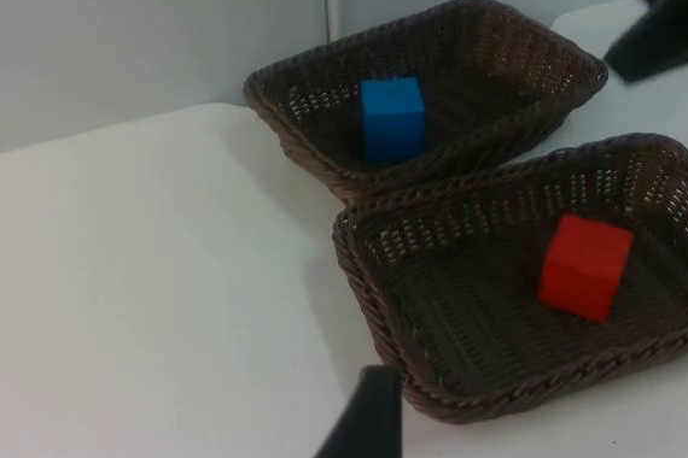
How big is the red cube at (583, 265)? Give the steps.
Actual size ≈ 6.7 cm
Endpoints: (568, 311), (598, 222)
Size in the image = √((598 − 568)² + (311 − 222)²) = 94 px
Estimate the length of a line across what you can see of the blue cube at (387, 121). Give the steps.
Actual size ≈ 5.2 cm
Endpoints: (363, 124), (424, 118)
Size in the image = √((424 − 363)² + (124 − 118)²) = 61 px
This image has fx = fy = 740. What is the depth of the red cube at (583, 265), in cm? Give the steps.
Depth = focal length × actual size ÷ size in the image = 740 × 6.7 ÷ 94 = 52.7 cm
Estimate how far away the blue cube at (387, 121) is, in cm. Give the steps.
Depth = focal length × actual size ÷ size in the image = 740 × 5.2 ÷ 61 = 63.1 cm
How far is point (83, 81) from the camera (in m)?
0.672
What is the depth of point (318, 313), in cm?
54.9
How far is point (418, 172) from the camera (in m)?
0.561
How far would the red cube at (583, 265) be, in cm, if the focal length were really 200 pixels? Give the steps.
Depth = focal length × actual size ÷ size in the image = 200 × 6.7 ÷ 94 = 14.3 cm
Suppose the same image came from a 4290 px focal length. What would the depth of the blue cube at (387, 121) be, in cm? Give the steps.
Depth = focal length × actual size ÷ size in the image = 4290 × 5.2 ÷ 61 = 365.7 cm
